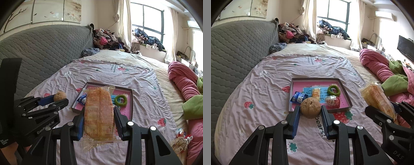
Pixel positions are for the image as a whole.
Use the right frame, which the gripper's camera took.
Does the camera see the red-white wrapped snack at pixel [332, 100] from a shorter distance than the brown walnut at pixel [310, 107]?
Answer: no
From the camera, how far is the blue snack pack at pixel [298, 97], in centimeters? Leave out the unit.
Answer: 36.8
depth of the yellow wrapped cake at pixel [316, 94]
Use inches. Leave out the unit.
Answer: 15.1
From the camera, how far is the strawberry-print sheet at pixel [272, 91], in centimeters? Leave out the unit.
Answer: 41.1
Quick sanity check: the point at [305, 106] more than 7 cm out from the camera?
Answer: yes
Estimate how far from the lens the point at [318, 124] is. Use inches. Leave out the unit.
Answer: 11.9
